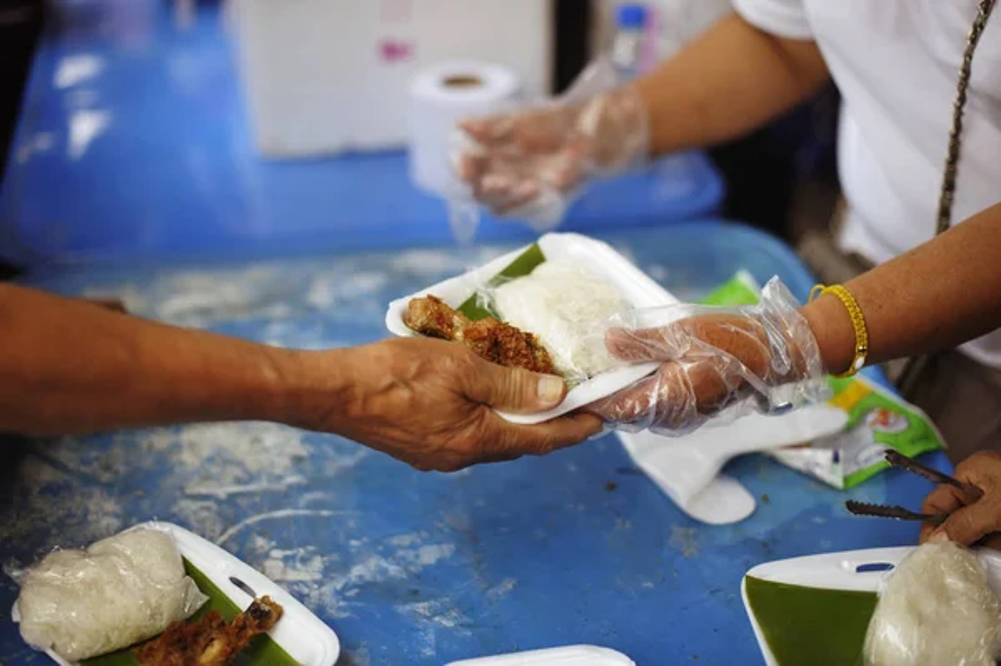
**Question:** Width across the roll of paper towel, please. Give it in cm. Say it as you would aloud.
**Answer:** twelve centimetres

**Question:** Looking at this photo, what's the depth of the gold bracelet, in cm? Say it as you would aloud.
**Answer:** seventy-eight centimetres

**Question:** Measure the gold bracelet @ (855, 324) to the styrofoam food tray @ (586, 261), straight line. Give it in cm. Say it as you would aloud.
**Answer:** seventeen centimetres

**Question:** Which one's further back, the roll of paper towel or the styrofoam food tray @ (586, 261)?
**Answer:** the roll of paper towel

